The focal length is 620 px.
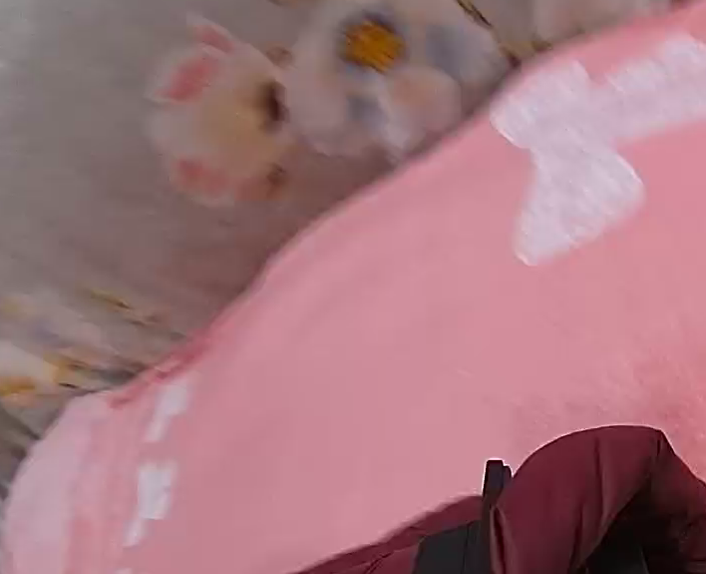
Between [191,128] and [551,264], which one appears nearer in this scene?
[551,264]

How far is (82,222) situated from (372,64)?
1.264ft

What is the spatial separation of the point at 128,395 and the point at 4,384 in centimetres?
23.2

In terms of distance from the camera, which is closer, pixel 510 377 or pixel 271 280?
pixel 510 377

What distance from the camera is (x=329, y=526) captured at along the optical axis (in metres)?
0.411

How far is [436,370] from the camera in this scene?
0.432 meters

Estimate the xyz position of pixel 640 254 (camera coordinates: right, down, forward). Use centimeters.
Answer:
(17.3, -2.2, 34.7)

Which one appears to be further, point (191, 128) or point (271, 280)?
point (271, 280)

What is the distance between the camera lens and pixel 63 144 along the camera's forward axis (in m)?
0.626

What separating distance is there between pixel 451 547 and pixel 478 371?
31.4 centimetres

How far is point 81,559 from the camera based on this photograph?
69.8 cm

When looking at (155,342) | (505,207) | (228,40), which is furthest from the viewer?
(155,342)

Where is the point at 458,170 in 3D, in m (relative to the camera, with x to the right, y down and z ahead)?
(0.102, -0.117, 0.609)

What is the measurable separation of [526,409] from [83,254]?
1.986 ft

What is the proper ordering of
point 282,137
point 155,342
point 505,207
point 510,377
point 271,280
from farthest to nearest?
1. point 155,342
2. point 271,280
3. point 282,137
4. point 505,207
5. point 510,377

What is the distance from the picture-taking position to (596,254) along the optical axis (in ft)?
1.245

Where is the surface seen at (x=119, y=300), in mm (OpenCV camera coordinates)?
(-319, 14, 795)

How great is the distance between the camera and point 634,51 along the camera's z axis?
1.715 feet

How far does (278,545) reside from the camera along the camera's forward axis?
44.2cm

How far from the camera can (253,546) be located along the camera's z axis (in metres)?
0.472

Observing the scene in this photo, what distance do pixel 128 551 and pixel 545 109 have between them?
665mm

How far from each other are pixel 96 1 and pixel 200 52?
0.127 m

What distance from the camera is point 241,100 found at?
619 millimetres
